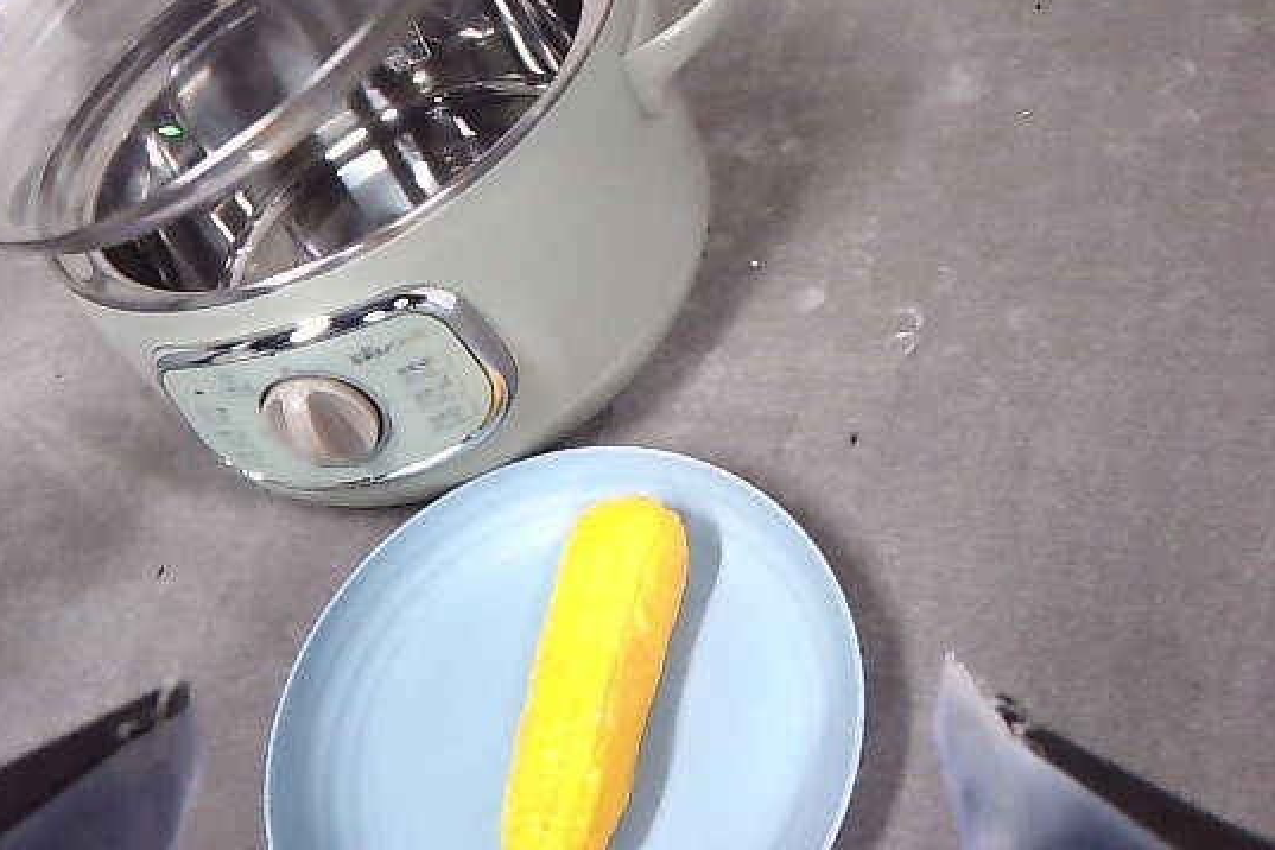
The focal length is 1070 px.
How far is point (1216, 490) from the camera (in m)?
0.327
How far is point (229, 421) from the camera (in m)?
0.370
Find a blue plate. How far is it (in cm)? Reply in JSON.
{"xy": [772, 770], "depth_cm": 32.2}
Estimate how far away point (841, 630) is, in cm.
32.2
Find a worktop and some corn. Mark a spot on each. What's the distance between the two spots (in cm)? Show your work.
Worktop: at (1081, 366), depth: about 36.7 cm
Corn: at (599, 689), depth: about 32.1 cm
Difference in the image plane: about 19.5 cm
Depth difference = 36.7 - 32.1 = 4.6 cm
Total distance = sqrt(difference in the image plane^2 + depth difference^2) = sqrt(19.5^2 + 4.6^2) = 20.0 cm
